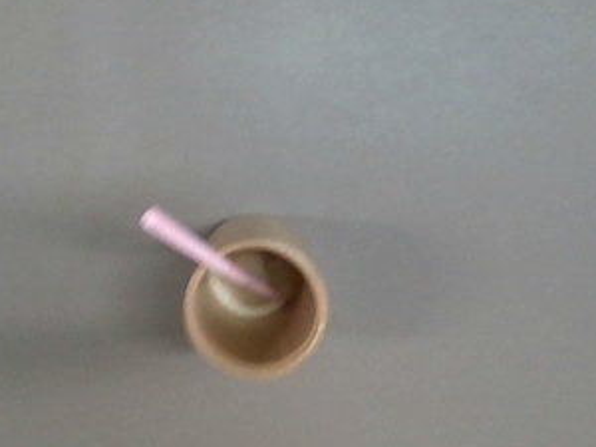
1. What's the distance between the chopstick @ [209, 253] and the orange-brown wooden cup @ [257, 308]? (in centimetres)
14.8
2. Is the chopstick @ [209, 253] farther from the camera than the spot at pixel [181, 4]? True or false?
false
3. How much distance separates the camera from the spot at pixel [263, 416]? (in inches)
22.6
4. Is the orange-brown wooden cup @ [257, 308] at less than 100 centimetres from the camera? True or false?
true
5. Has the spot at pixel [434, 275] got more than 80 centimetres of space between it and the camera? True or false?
false
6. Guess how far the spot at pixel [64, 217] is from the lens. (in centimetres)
54.2
